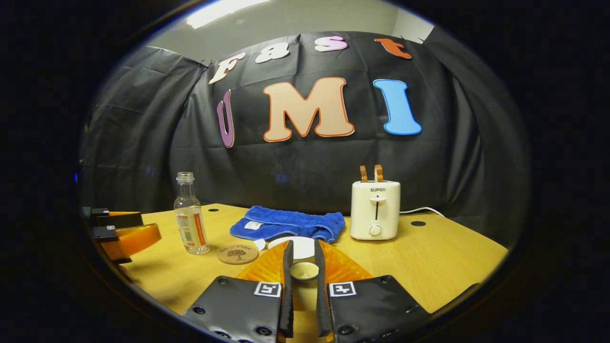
Find how much deeper the spot at [219, 126] is than the white toaster at [375, 209] in this image. 41.8 centimetres.
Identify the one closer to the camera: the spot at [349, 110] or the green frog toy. There isn't a green frog toy in this view.
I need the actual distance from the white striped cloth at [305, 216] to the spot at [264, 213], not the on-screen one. This image doesn't seem to have a white striped cloth in it.
I'd like the distance from the camera to the spot at [334, 285]. 6.3 centimetres.
